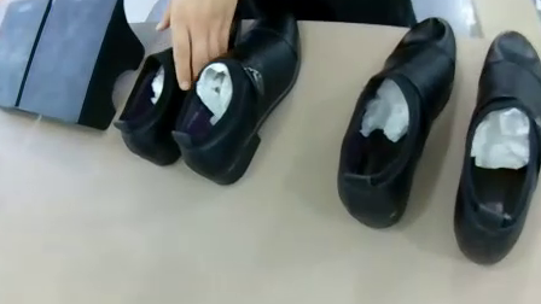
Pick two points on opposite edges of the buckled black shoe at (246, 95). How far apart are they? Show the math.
True size ≈ 9.9 cm
Edges: (202, 71), (272, 110)
Size in pixels = √((272 − 202)² + (110 − 71)²) = 80 px
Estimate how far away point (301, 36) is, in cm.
57.6
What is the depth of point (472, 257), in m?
0.36
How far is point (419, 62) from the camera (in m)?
0.40
